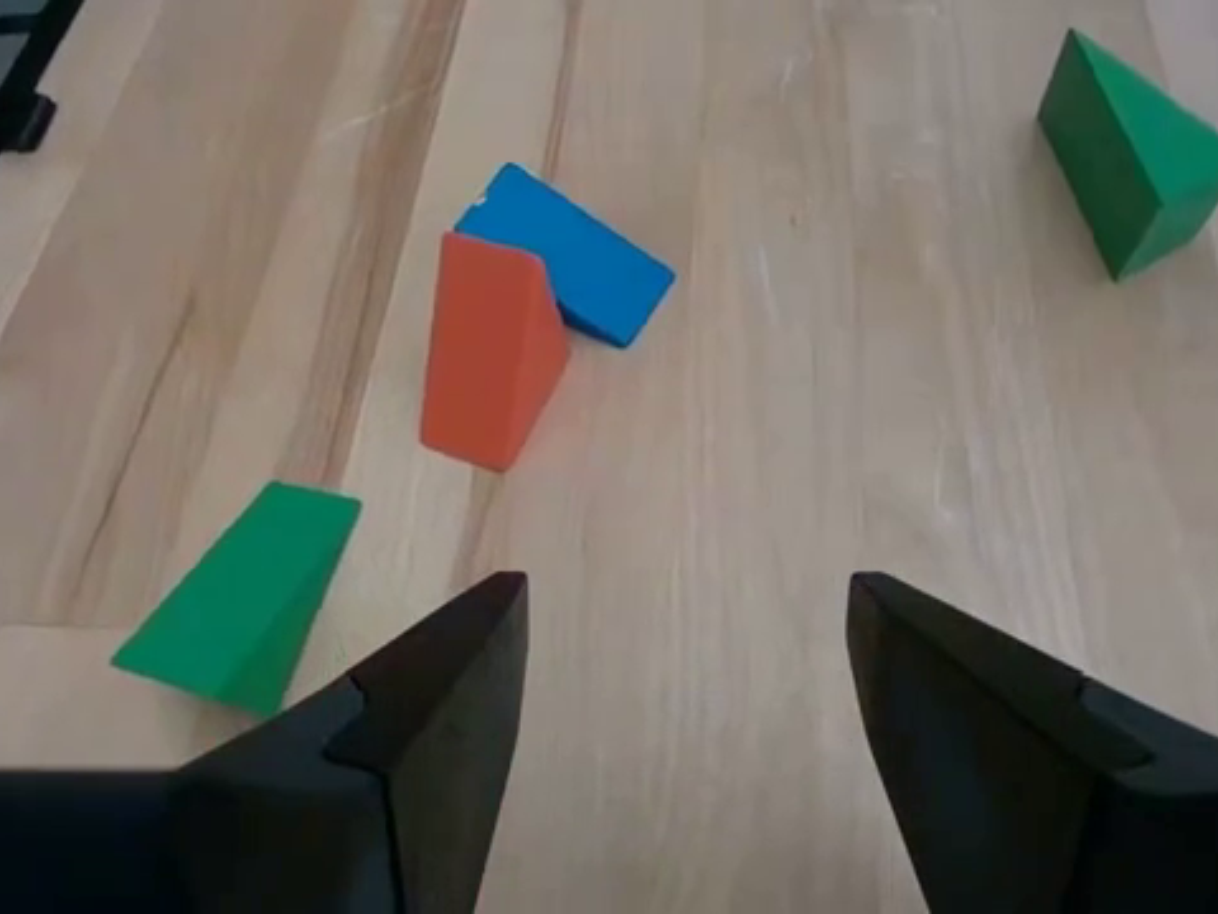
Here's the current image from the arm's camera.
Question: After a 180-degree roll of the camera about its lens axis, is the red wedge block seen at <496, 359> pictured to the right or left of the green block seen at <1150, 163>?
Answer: Right.

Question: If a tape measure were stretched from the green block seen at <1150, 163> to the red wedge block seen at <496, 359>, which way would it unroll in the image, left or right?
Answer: Left.

